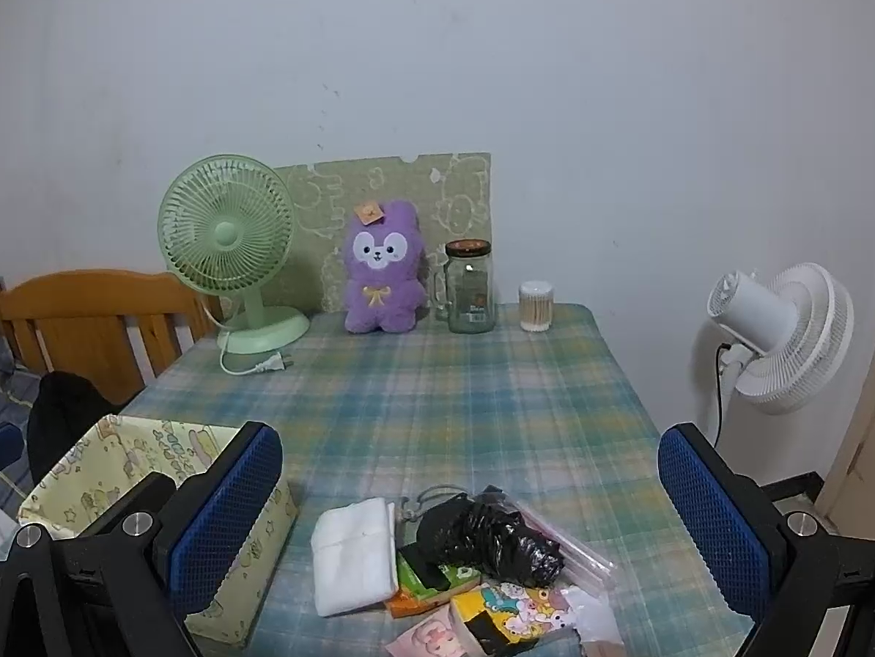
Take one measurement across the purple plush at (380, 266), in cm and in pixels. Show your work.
True size ≈ 12.3 cm
Edges: (346, 268), (418, 265)
Size in the image = √((418 − 346)² + (268 − 265)²) = 72 px
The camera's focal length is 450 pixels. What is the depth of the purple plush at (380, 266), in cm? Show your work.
Distance from the camera = focal length × true size ÷ size in the image = 450 × 12.3 ÷ 72 = 76.9 cm
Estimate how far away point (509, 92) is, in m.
0.717
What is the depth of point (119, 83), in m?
0.663
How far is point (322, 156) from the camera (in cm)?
74.8
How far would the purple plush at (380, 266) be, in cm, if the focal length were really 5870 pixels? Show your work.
Distance from the camera = focal length × true size ÷ size in the image = 5870 × 12.3 ÷ 72 = 1002.8 cm
